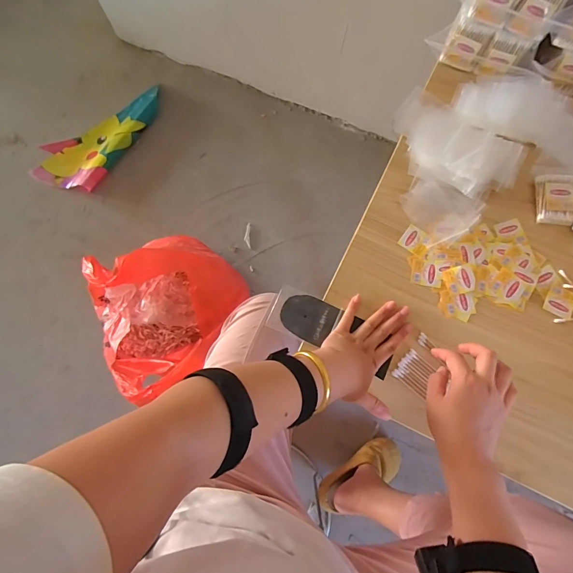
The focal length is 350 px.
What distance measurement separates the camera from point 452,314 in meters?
0.50

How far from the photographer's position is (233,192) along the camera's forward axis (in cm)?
106.2

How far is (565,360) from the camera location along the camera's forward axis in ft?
1.56

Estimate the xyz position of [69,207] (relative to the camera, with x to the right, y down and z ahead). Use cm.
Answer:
(-65.0, -23.6, 105.3)

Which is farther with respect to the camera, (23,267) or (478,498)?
(23,267)

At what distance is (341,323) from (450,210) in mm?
240

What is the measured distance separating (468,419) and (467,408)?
0.039 ft

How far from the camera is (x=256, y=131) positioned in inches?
43.86

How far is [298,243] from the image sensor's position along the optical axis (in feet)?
3.45

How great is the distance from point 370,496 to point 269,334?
442mm

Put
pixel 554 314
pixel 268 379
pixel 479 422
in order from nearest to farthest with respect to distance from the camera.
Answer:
pixel 268 379 → pixel 479 422 → pixel 554 314

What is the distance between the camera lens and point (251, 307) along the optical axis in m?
0.61

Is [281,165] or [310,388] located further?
[281,165]

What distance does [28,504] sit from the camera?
0.16 m

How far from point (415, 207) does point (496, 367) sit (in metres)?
0.25

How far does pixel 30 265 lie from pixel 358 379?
106.7cm

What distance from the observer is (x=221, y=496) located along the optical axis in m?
0.38

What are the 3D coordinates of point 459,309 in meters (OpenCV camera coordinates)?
(0.246, 0.033, 0.499)

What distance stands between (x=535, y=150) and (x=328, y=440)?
76.8cm

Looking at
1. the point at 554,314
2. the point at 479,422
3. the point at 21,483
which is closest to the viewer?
the point at 21,483

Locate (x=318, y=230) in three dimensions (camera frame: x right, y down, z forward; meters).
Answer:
(0.096, -0.171, 1.068)

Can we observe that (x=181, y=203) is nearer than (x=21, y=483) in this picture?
No

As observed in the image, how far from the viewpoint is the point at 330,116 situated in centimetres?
112.2
